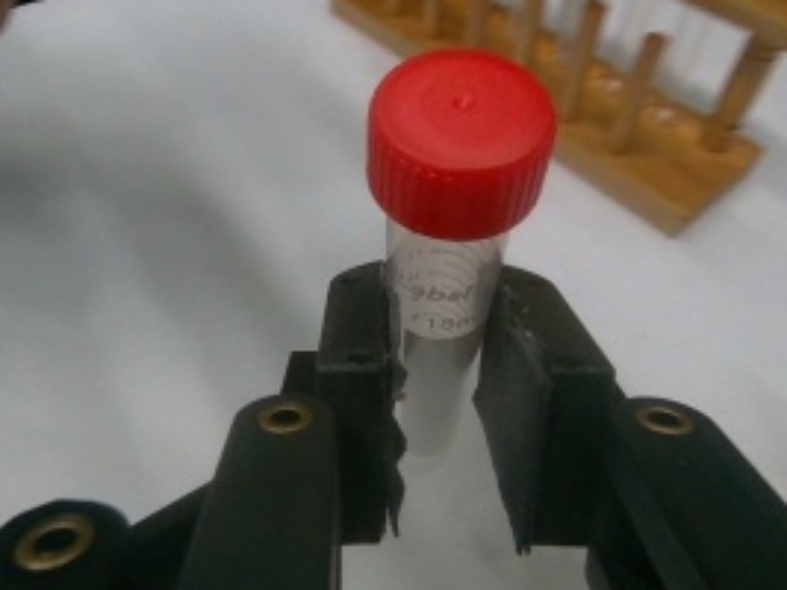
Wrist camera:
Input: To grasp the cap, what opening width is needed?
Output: 1.7 cm.
